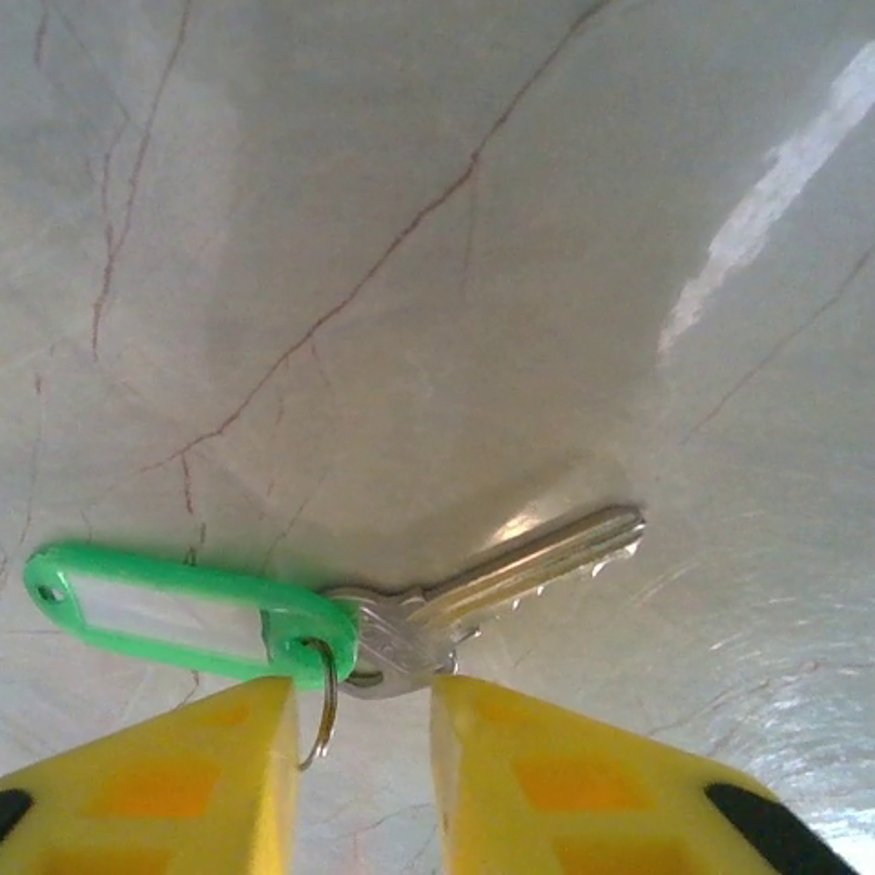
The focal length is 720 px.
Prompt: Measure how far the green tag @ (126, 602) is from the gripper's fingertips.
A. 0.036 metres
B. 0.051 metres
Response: A

